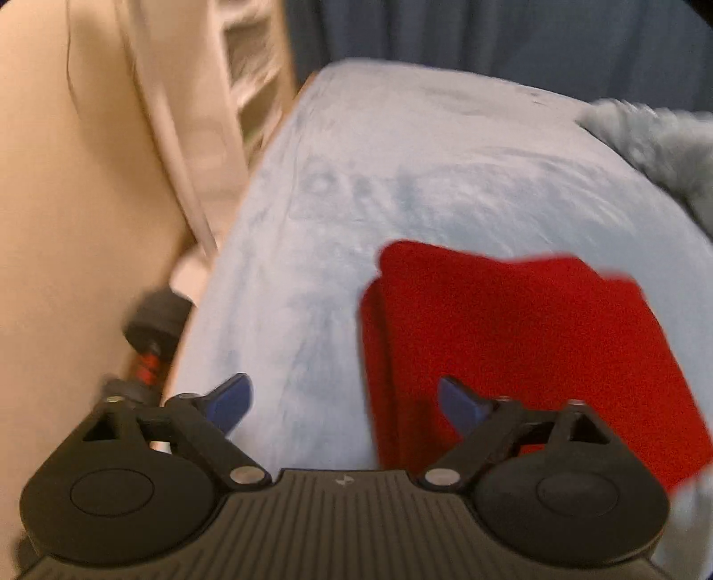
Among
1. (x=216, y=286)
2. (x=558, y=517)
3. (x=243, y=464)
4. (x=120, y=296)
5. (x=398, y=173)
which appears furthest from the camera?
(x=120, y=296)

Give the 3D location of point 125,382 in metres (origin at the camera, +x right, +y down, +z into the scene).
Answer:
(-0.444, 0.163, 0.547)

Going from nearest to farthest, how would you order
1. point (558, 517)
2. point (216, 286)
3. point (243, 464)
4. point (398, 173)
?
point (558, 517) → point (243, 464) → point (216, 286) → point (398, 173)

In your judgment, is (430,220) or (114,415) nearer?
(114,415)

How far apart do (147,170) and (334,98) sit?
0.517 m

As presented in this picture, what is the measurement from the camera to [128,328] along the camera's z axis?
65.8cm

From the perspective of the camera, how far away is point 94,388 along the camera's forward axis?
55.1cm

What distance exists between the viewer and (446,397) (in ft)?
0.461

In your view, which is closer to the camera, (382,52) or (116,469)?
(116,469)

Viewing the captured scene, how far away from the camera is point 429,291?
0.235 metres

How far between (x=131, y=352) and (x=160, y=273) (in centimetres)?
24.7

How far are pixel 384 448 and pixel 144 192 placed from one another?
84.3 cm

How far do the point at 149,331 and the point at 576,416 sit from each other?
0.764m

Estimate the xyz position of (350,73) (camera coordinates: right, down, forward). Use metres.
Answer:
(0.012, -0.691, 0.848)

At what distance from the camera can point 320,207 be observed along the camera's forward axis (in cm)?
40.5

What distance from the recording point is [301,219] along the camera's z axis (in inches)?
15.42

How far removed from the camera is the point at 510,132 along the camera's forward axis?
0.610 metres

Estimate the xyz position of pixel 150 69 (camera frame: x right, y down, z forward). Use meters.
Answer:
(-0.383, -0.451, 0.446)

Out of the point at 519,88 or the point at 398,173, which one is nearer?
the point at 398,173

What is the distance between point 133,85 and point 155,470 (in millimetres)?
903

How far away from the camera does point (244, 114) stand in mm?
813

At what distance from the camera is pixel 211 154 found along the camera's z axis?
0.780 metres

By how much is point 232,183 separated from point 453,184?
25.52 inches
